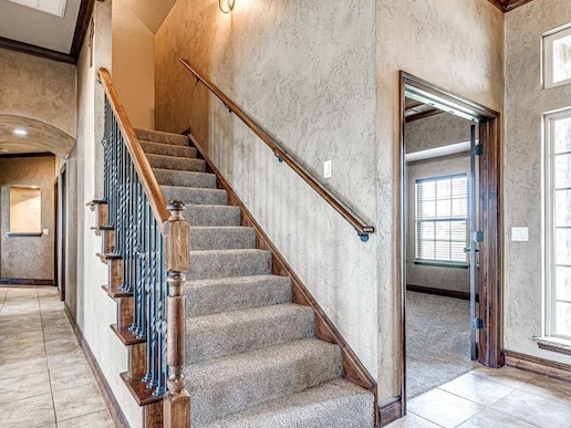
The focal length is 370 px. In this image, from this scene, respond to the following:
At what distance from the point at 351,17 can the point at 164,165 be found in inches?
87.0

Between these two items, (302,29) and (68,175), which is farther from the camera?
(68,175)

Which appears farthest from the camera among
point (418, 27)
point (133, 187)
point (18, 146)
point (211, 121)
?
point (18, 146)

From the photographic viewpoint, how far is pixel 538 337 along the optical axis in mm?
3089

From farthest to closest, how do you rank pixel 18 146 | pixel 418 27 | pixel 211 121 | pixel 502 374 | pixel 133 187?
pixel 18 146 > pixel 211 121 > pixel 502 374 > pixel 418 27 > pixel 133 187

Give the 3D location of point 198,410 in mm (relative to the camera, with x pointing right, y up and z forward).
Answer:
(-430, -971, 1755)

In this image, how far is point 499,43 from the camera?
3.37 meters

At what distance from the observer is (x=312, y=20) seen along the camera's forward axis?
2748mm

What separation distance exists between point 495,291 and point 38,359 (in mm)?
4119

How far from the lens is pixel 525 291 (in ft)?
10.4

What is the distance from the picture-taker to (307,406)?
1.96 meters

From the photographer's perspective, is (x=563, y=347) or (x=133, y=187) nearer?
(x=133, y=187)

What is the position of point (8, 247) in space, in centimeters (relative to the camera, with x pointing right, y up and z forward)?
(-607, -73, 766)

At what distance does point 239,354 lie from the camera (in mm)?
2168

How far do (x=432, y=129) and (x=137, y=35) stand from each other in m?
4.90

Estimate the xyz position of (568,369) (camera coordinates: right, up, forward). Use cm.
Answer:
(215, -120, 292)

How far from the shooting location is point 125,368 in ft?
6.53

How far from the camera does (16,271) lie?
7.64m

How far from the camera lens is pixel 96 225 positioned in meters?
2.74

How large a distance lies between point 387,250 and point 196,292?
4.03 feet

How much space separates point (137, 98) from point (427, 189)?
5.30 metres

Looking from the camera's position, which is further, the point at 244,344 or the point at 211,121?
the point at 211,121

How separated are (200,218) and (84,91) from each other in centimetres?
169
